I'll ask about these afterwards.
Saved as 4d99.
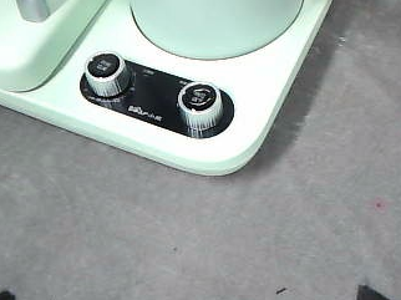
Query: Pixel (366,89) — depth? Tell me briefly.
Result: Looking through the camera, pixel (366,89) is about 50.7 centimeters away.
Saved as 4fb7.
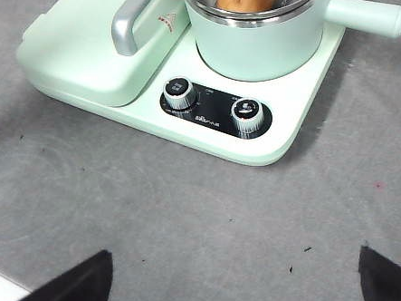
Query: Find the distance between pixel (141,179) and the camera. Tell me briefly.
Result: In this image, the depth of pixel (141,179) is roughly 49.2 centimeters.
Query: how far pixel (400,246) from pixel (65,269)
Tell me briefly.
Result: In the real scene, pixel (400,246) and pixel (65,269) are separated by 34.9 centimeters, point to point.
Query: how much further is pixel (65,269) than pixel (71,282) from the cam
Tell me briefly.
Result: Measured from the camera, pixel (65,269) sits behind pixel (71,282) by 34.8 centimeters.
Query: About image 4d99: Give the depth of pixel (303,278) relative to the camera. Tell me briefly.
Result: Pixel (303,278) has a depth from the camera of 41.9 centimeters.
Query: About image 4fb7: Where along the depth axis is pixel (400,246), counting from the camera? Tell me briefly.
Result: The distance from the camera to pixel (400,246) is 38.9 centimeters.
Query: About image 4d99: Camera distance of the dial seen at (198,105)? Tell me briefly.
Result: The camera is separated from the dial seen at (198,105) by 42.5 centimeters.
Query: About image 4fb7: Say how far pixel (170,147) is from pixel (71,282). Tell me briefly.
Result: The actual distance between pixel (170,147) and pixel (71,282) is close to 40.9 centimeters.
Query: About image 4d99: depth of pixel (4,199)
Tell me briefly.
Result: Looking through the camera, pixel (4,199) is about 48.1 centimeters away.
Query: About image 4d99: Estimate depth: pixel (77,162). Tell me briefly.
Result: From the lens, pixel (77,162) is about 49.4 centimeters away.
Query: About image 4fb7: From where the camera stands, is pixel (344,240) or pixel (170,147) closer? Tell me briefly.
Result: Of pixel (344,240) and pixel (170,147), the shallower in depth is pixel (344,240).
